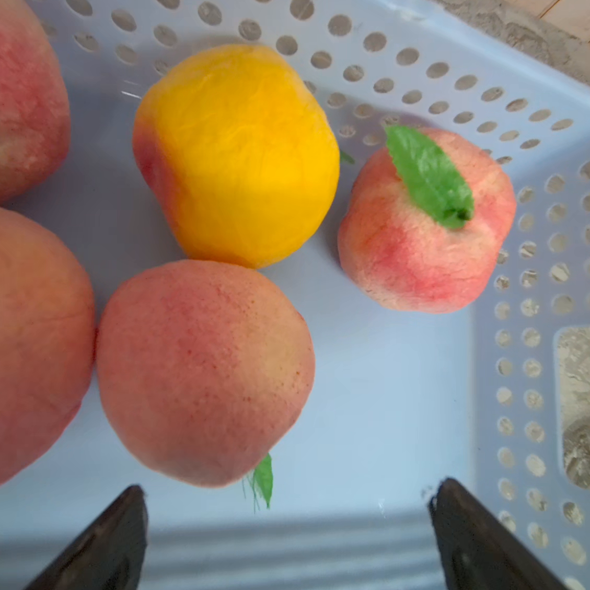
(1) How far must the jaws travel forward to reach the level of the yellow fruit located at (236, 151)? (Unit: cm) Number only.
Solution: 4.4
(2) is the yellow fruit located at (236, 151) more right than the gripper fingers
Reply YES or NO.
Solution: NO
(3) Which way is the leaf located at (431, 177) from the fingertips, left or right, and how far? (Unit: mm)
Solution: right: 52
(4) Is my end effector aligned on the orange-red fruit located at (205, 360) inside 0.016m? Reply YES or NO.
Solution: NO
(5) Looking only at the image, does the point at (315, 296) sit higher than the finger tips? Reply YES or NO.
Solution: YES
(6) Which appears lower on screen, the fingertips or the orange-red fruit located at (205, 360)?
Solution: the fingertips
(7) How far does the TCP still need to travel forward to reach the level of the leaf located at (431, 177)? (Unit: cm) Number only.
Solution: 7.3
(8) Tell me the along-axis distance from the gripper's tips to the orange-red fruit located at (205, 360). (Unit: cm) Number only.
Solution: 1.4
